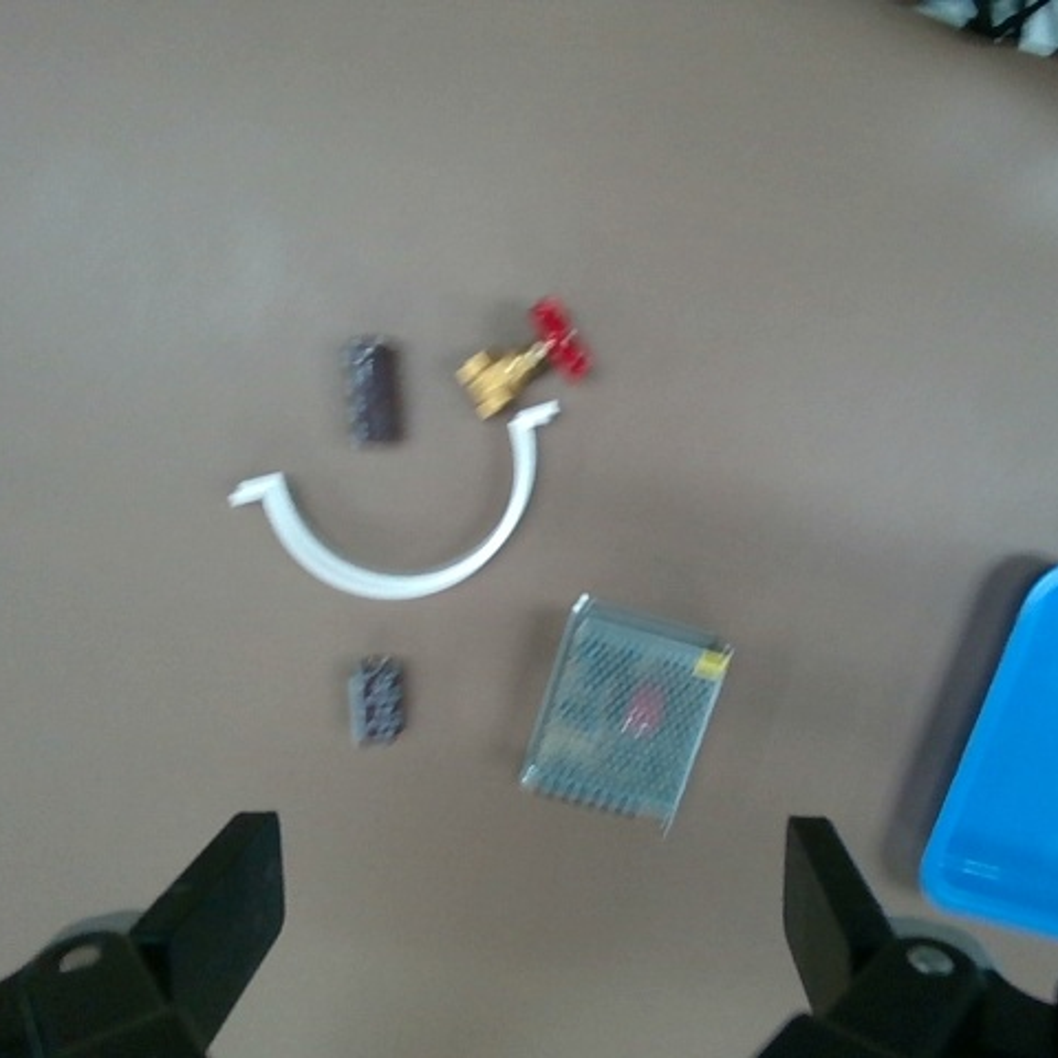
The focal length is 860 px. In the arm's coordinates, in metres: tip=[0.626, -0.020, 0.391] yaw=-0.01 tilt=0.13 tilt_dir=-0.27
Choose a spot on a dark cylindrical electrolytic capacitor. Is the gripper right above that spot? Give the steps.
Dark cylindrical electrolytic capacitor: pixel (373, 389)
Going straight down, the gripper lands at: (493, 561)
Gap right in the picture ≈ -0.069 m
Gap up in the picture ≈ 0.111 m
Picture right, in the arm's axes = (cos(yaw), sin(yaw)) = (cos(-0.01), sin(-0.01)) = (1.000, -0.010)
Picture up, in the arm's axes = (-sin(yaw), cos(yaw)) = (0.010, 1.000)
Move = gap right × picture right + gap up × picture up = -0.069 × (1.000, -0.010) + 0.111 × (0.010, 1.000) = (-0.068, 0.112) m
Target = tip + move = (0.626, -0.020) + (-0.068, 0.112) = (0.558, 0.092) m
Distance to move = √((-0.068)² + 0.112²) = 0.131 m
Lined up (within 0.02 m)? 0.131 ≥ 0.02, so no
